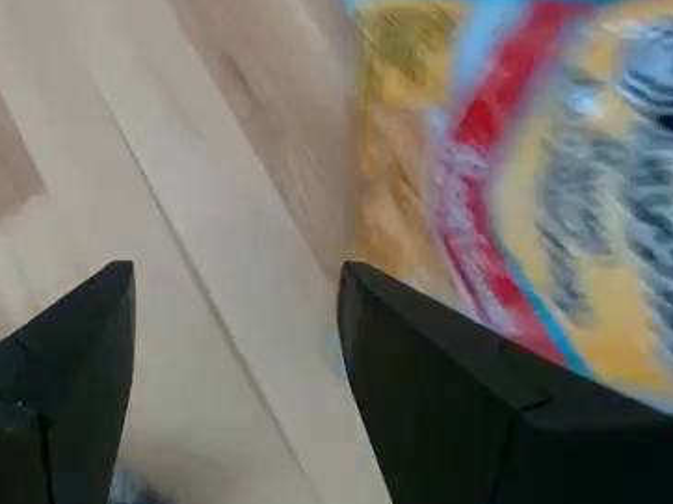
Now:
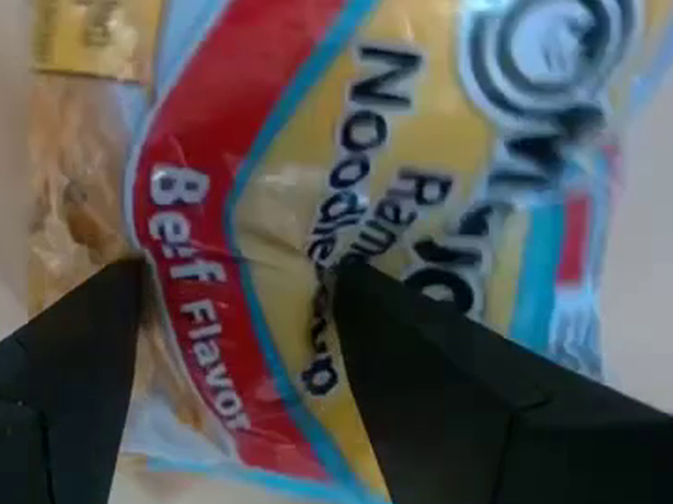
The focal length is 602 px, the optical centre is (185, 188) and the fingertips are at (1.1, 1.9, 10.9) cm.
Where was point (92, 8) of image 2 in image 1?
[404, 68]
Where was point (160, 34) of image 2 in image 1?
[451, 78]
